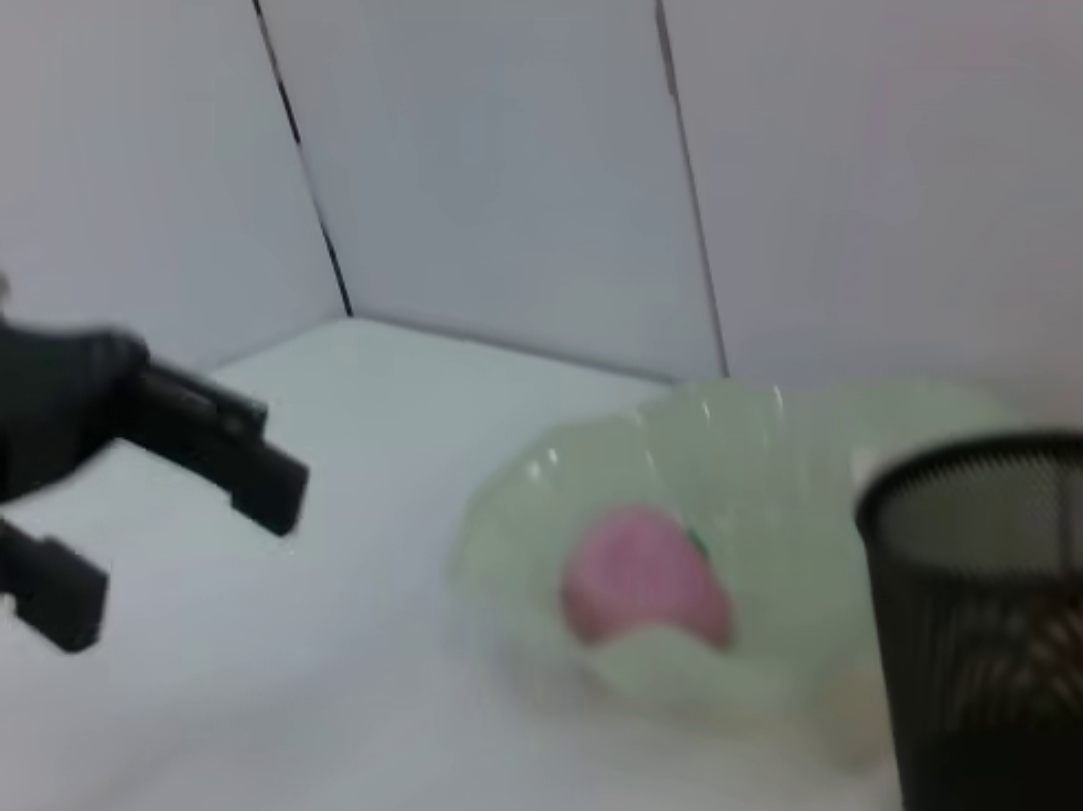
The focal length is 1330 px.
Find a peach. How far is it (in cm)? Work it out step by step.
Location: (642, 575)
Endpoints: (564, 573), (715, 576)
Size in pixels = sqrt((715 - 564)**2 + (576 - 573)**2) = 151 px
True size ~ 5.5 cm
Depth = focal length * true size / size in pixels = 1330 * 5.5 / 151 = 48.4 cm
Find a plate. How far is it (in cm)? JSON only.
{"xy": [509, 524], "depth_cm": 52.7}
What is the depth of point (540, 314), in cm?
83.9
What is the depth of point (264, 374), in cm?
95.2
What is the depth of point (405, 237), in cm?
92.7
